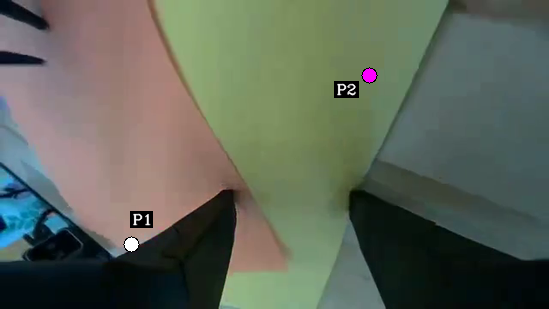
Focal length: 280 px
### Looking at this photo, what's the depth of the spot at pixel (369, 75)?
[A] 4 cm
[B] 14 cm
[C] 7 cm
[C]

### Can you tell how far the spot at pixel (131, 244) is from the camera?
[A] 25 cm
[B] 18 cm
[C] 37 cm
[B]

